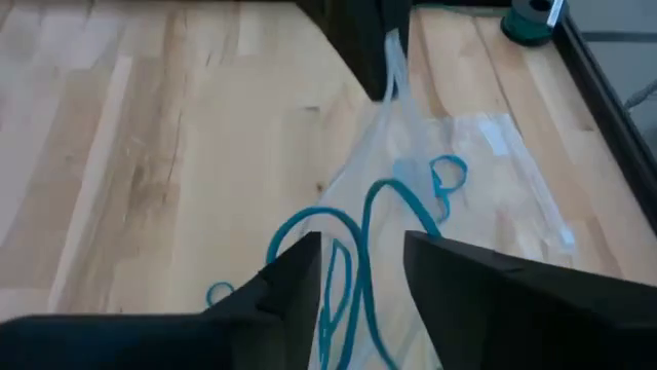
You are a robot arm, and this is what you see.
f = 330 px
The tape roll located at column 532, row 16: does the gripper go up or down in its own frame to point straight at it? Up
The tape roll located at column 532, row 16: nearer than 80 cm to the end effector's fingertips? Yes
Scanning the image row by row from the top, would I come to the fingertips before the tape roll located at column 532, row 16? No
